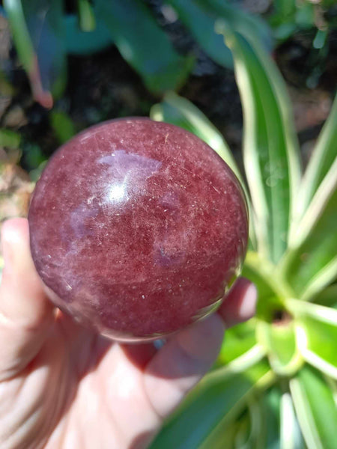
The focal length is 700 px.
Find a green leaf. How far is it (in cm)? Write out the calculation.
Position in the image: (266, 142)
Edge pixels: (228, 23), (280, 257)
Size in the image = sqrt((280 - 228)^2 + (257 - 23)^2) = 240 px
Real size: about 13.1 cm
Depth = focal length * real size / size in the image = 700 * 13.1 / 240 = 38.2 cm
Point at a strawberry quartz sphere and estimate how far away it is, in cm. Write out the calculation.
Position in the image: (138, 229)
Edge pixels: (115, 120), (159, 337)
Size in the image = sqrt((159 - 115)^2 + (337 - 120)^2) = 221 px
Real size: about 7.8 cm
Depth = focal length * real size / size in the image = 700 * 7.8 / 221 = 24.7 cm
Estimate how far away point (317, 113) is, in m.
0.48
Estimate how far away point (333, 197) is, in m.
0.34
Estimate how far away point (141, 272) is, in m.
0.24
